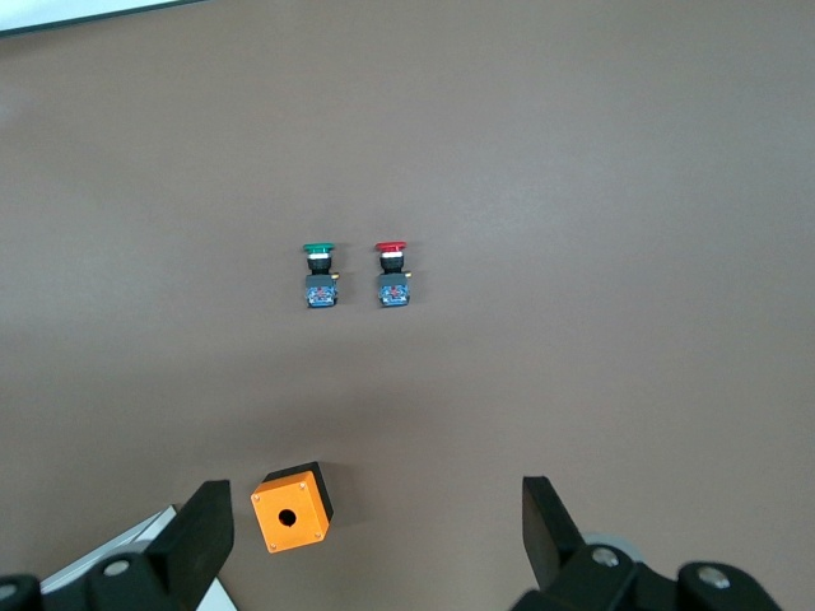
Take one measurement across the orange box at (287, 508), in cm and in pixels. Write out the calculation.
Actual span ~ 8.7 cm
Edge pixels: (258, 518), (327, 497)
Span in the image = sqrt((327 - 258)**2 + (518 - 497)**2) = 72 px
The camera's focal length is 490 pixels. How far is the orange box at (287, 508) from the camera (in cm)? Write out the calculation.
Depth = focal length * actual span / span in the image = 490 * 8.7 / 72 = 59.2 cm
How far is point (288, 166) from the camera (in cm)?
62.0
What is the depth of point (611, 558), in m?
0.102
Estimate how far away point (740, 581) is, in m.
0.093
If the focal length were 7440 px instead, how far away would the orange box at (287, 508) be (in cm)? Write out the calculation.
Depth = focal length * actual span / span in the image = 7440 * 8.7 / 72 = 899.0 cm
